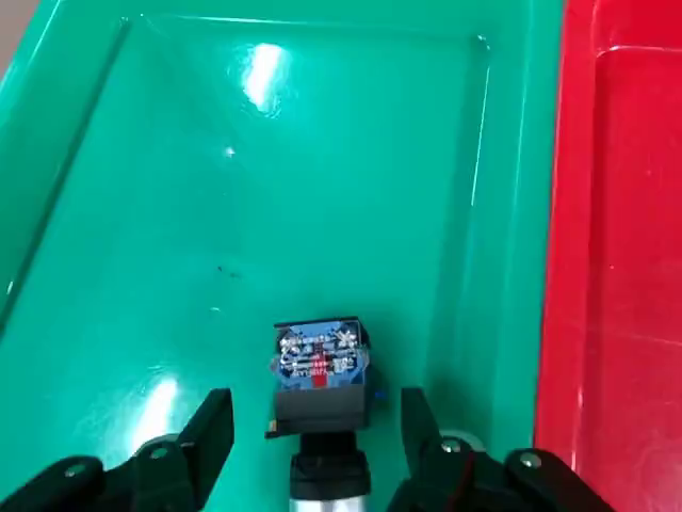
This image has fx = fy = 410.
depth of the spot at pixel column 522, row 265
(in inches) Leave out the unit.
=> 6.0
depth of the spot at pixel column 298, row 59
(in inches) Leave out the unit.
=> 8.9
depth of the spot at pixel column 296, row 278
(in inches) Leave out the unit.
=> 7.4
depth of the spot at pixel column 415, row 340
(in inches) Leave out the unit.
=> 6.9
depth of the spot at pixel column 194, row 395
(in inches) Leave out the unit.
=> 7.0
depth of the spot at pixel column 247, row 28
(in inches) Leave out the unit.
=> 9.3
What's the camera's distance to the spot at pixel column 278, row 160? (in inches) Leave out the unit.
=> 8.2
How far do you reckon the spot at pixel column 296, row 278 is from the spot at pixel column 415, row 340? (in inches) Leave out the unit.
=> 2.3
